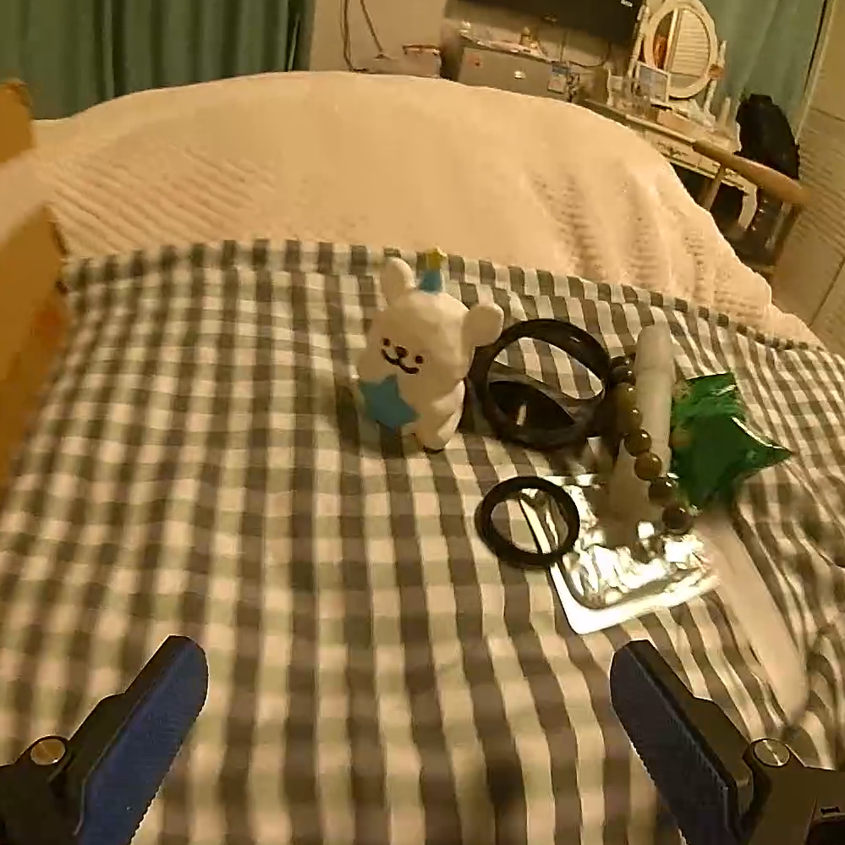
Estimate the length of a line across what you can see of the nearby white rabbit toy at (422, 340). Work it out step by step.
Physical span: about 6.3 cm
Edges: (384, 427), (446, 288)
Apparent span = sqrt((446 - 384)^2 + (427 - 288)^2) = 152 px
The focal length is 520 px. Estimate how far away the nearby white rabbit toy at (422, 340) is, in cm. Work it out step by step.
Distance from the camera = focal length * physical span / apparent span = 520 * 6.3 / 152 = 21.6 cm
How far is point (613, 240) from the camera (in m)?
0.354
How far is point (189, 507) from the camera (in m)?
0.182
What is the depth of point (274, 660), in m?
0.155
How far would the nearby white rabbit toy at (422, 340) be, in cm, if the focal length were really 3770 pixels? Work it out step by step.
Distance from the camera = focal length * physical span / apparent span = 3770 * 6.3 / 152 = 156.3 cm
